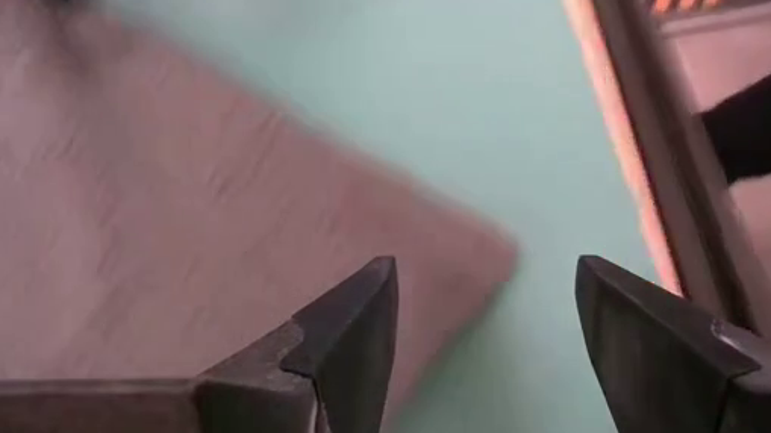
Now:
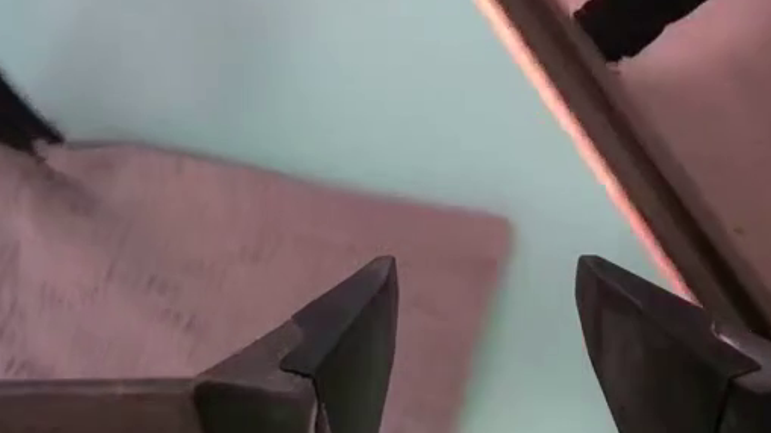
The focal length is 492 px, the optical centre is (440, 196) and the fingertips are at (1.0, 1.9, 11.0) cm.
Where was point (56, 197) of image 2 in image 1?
[57, 63]
